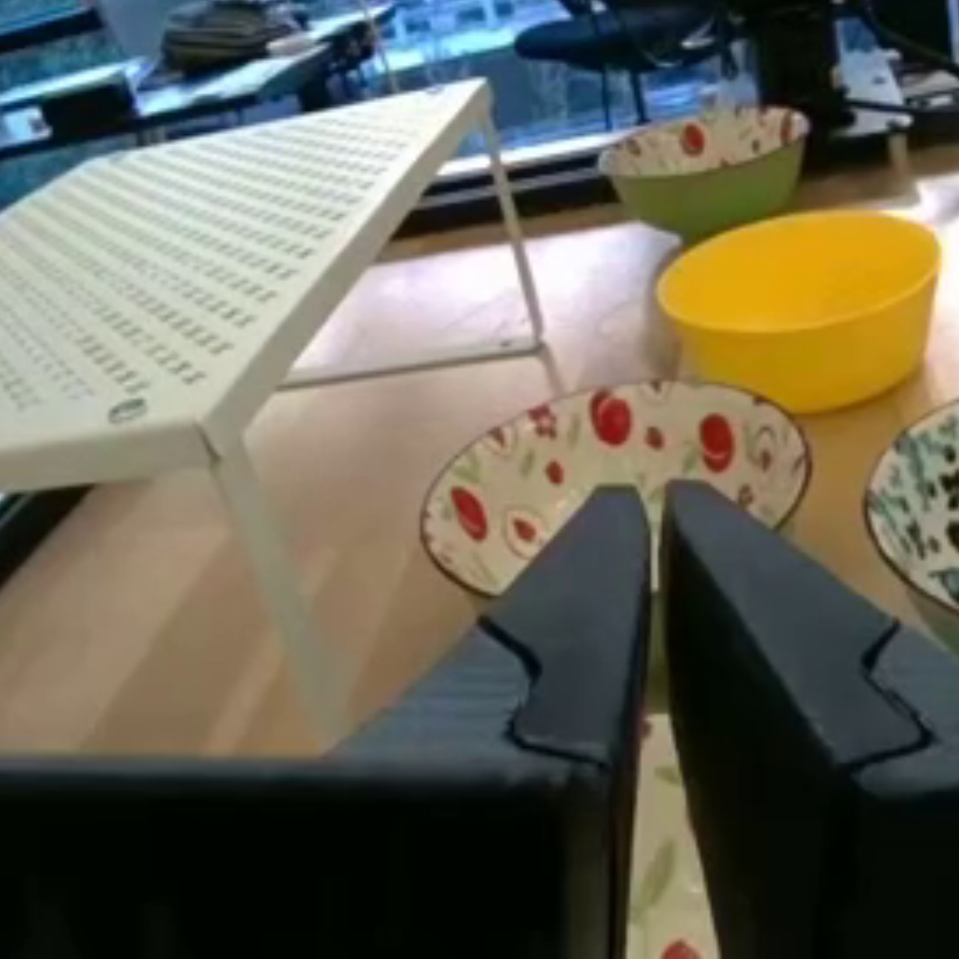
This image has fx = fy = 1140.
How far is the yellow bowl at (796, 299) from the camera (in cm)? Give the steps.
True size ~ 11.5 cm
Opposite edges: (663, 311), (929, 311)
Apparent size = 929 - 663 = 266 px
Depth = focal length * true size / apparent size = 1140 * 11.5 / 266 = 49.3 cm
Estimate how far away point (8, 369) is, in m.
0.315
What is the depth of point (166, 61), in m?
2.250
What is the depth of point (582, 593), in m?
0.078
